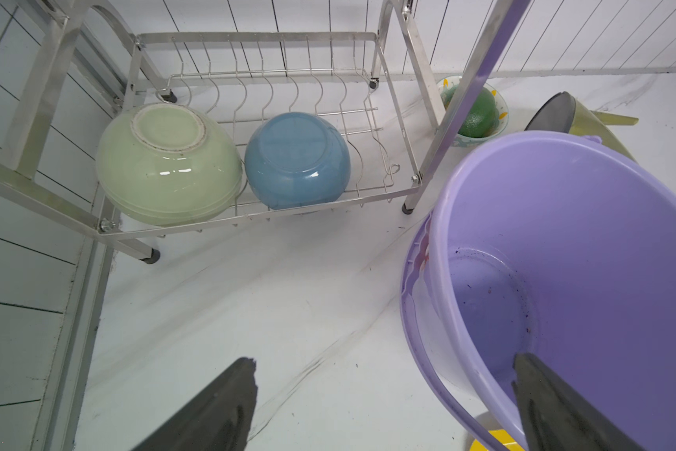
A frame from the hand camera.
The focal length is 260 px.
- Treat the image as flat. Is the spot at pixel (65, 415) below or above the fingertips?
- Below.
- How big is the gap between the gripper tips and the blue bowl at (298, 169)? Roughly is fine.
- 20 cm.
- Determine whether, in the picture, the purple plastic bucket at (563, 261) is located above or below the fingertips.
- Above.
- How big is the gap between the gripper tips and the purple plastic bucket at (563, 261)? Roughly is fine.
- 26 cm.
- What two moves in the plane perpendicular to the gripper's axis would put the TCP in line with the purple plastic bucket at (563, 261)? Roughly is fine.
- Right 19 cm / down 7 cm.
